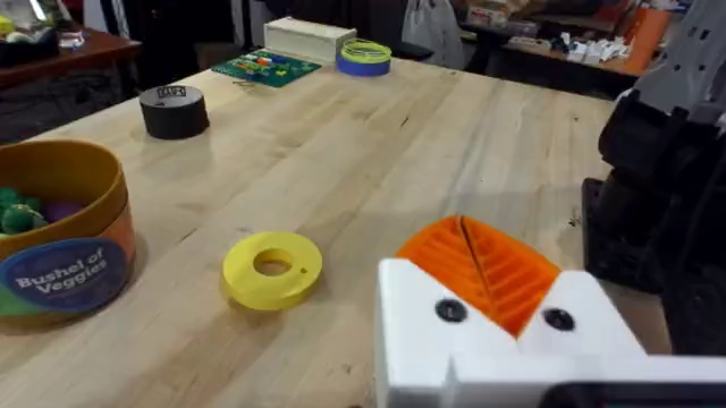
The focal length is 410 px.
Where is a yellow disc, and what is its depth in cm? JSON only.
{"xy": [263, 292], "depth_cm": 34.5}
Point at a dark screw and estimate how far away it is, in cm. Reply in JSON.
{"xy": [449, 307], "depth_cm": 11.7}
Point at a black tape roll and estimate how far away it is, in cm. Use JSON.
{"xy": [172, 103], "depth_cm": 57.2}
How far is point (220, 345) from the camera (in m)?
0.319
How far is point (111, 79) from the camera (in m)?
3.002
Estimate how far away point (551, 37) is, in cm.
176.7
